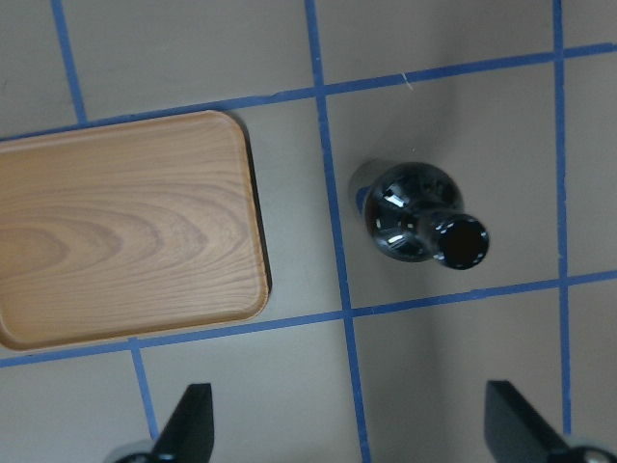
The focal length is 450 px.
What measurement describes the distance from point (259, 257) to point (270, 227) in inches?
1.32

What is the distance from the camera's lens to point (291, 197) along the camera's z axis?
449mm

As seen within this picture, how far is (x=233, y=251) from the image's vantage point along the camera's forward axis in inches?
18.05

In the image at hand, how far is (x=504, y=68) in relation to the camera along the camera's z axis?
1.394ft

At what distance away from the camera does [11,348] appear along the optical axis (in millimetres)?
477

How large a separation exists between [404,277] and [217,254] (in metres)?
0.196

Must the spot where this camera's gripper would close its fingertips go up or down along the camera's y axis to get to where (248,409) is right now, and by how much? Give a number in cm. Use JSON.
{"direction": "down", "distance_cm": 14.1}

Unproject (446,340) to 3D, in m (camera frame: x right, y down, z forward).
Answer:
(0.145, 0.118, 0.482)

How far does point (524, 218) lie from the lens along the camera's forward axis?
0.455 m

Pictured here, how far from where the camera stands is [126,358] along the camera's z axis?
1.582 feet

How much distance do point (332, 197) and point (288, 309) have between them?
128mm

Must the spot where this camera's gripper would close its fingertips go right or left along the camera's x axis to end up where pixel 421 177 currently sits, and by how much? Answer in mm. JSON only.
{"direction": "right", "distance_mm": 69}

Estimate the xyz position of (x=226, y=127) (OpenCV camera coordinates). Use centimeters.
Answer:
(-8.4, -10.0, 43.4)

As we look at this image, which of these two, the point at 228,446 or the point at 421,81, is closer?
the point at 421,81

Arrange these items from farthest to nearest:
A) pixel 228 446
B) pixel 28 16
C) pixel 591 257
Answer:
pixel 228 446, pixel 591 257, pixel 28 16

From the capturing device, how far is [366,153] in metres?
0.441

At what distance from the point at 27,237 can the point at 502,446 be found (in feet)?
1.563

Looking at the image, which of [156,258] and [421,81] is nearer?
[421,81]

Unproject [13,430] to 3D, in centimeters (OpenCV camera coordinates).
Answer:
(-33.7, 22.5, 49.9)

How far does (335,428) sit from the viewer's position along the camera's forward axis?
0.503 metres

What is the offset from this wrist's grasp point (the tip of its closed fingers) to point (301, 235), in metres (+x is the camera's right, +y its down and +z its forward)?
(-0.024, -0.053, 0.297)

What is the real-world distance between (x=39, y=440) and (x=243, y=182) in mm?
378

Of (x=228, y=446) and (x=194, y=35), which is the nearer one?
(x=194, y=35)

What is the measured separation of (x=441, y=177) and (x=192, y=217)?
24.8cm

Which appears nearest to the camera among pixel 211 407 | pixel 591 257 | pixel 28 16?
pixel 211 407

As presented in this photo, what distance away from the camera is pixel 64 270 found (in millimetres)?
461

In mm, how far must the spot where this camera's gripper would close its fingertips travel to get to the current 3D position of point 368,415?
374
